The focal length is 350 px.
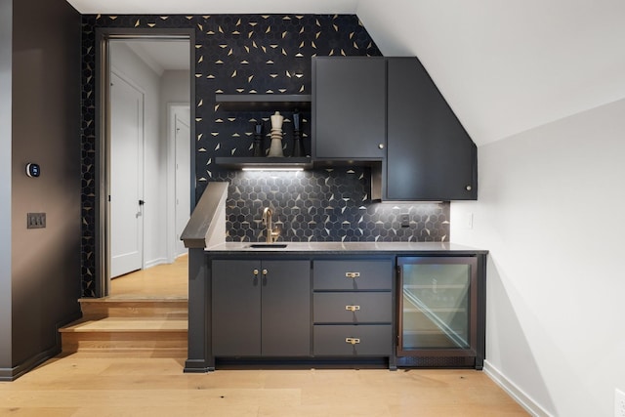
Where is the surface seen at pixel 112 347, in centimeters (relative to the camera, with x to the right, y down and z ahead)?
(-160, 111, 281)

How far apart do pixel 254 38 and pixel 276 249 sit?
74.8 inches

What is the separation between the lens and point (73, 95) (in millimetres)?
3010

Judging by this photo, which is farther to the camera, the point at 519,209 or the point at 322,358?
the point at 322,358

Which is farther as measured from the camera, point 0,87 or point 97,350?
point 97,350

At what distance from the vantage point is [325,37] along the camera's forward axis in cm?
310

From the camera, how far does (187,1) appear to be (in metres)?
2.90

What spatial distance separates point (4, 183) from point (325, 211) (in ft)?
7.57

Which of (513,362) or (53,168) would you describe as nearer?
(513,362)

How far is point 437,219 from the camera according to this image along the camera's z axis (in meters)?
3.09

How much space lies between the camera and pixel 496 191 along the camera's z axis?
95.3 inches

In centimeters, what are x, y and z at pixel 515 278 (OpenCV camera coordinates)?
(127, 44, 220)

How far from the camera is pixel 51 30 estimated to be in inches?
108

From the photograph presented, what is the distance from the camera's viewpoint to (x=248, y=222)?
3.06 m

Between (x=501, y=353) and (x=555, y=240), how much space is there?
0.92 meters

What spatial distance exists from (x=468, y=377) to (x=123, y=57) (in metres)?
4.85

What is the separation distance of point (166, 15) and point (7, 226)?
83.8 inches

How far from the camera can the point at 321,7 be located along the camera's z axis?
2979 millimetres

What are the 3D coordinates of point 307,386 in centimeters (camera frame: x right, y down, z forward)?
(-4, 117, 230)

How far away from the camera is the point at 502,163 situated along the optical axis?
7.72 feet

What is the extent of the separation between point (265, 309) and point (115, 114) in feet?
10.3
